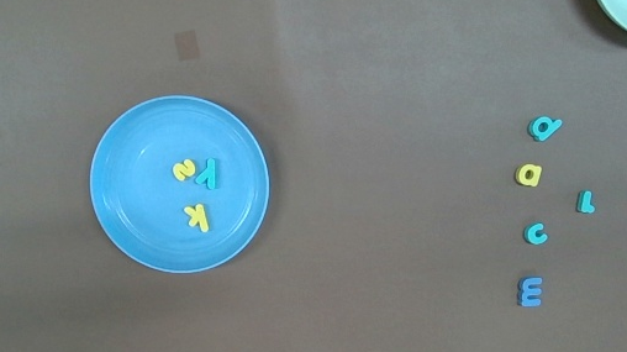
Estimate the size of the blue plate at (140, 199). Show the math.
Actual size ≈ 19.7 cm
Edge pixels: (90, 184), (268, 184)
Size in the image = 268 − 90 = 178 px
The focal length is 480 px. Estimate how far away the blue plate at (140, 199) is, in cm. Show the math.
Depth = focal length × actual size / size in the image = 480 × 19.7 / 178 = 53.1 cm
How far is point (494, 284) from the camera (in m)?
0.582
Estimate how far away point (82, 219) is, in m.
0.560
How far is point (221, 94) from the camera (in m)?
0.536
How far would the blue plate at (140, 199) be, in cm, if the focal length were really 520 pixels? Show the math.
Depth = focal length × actual size / size in the image = 520 × 19.7 / 178 = 57.6 cm
